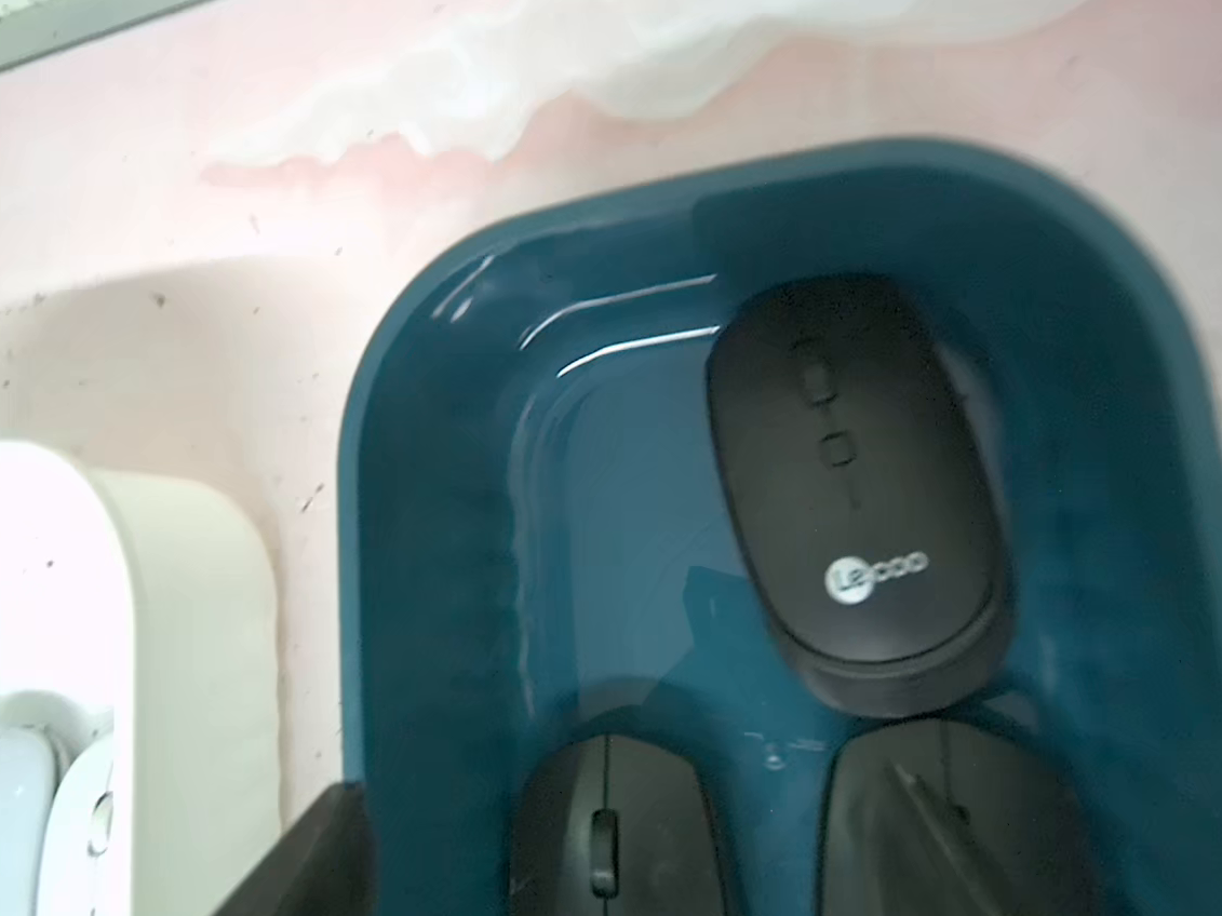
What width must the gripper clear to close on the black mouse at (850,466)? About 5.5 cm, judging by the image.
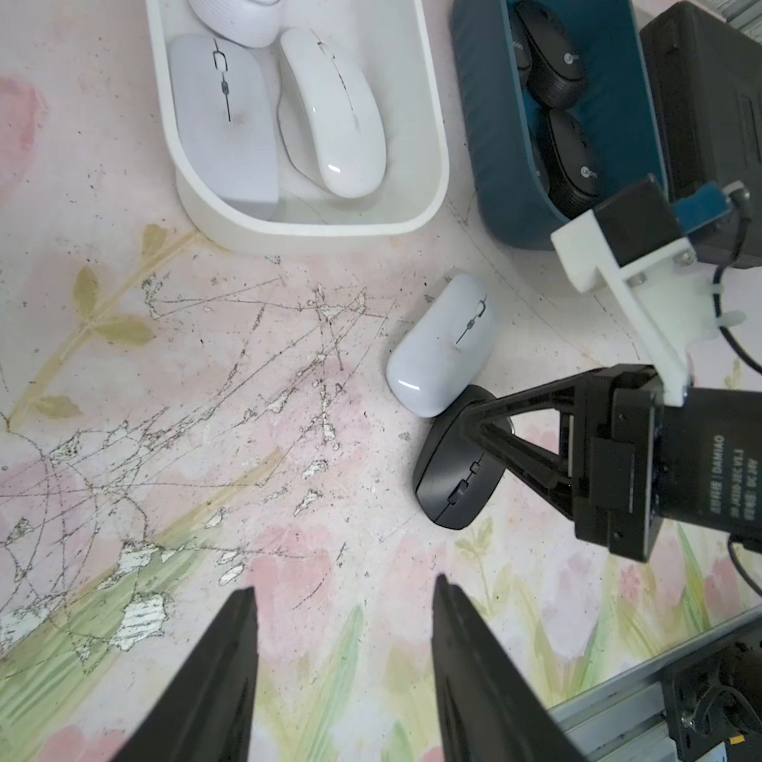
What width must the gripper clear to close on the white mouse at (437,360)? About 5.7 cm, judging by the image.
